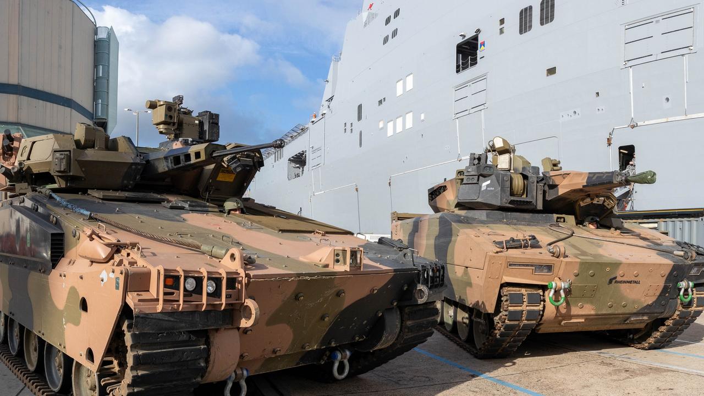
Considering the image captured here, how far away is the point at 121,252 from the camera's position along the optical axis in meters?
4.14

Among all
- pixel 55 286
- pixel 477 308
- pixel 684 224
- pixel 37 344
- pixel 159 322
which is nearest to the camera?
pixel 159 322

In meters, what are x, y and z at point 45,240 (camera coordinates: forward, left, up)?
(5.06, 2.73, -0.38)

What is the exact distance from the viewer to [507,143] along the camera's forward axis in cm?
995

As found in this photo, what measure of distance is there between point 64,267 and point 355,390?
3131mm

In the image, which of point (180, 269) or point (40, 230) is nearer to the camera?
point (180, 269)

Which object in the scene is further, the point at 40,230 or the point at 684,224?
the point at 684,224

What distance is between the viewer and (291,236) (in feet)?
19.4

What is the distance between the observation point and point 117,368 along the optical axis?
4.01 m

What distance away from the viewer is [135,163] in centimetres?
655

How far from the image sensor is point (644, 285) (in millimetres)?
7688

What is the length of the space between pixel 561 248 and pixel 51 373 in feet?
19.5

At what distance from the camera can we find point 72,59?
21047 millimetres

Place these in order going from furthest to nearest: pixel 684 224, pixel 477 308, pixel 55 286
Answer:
1. pixel 684 224
2. pixel 477 308
3. pixel 55 286

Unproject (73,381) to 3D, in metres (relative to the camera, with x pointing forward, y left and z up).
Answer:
(4.92, 2.41, -1.59)

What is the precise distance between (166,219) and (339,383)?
262 centimetres

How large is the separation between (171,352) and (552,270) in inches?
200

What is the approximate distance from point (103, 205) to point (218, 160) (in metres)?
1.44

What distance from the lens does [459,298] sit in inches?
319

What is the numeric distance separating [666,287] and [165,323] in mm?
6946

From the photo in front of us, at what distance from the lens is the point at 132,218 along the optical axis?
534cm

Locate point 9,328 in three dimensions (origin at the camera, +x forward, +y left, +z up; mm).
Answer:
(7090, 4271, -1623)

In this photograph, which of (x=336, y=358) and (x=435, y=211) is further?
(x=435, y=211)
